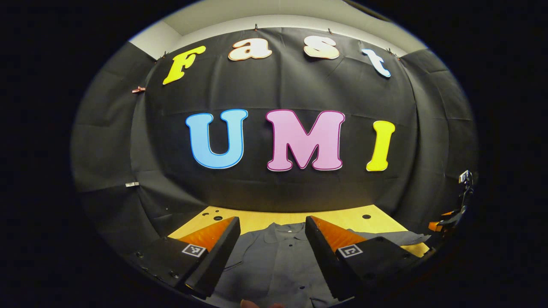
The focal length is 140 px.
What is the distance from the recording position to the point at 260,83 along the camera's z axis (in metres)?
0.56

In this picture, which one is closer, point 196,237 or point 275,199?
point 196,237

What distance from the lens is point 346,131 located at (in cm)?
57.2

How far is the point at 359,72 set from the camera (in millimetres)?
482

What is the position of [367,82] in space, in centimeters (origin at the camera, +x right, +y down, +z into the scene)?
(50.0, -45.6, 49.1)

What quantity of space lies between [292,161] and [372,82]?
679 mm

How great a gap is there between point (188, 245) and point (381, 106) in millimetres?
872

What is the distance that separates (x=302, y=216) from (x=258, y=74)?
88.7 cm

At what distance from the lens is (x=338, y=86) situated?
1.718ft

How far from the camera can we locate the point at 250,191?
0.71 m

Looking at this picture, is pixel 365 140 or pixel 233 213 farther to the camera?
pixel 233 213

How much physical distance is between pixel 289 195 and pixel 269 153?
27.9 cm

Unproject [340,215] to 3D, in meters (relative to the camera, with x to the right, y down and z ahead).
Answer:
(0.383, 0.378, 0.656)

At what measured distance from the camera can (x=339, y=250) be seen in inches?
2.51

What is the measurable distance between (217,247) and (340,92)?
724 millimetres

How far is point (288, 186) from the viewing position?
0.68 meters

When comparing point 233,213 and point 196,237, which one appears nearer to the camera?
point 196,237

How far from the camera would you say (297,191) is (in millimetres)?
692

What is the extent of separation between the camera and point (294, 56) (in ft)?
1.69

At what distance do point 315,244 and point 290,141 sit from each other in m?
0.54

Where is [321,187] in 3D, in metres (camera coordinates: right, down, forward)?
(0.252, 0.175, 0.676)
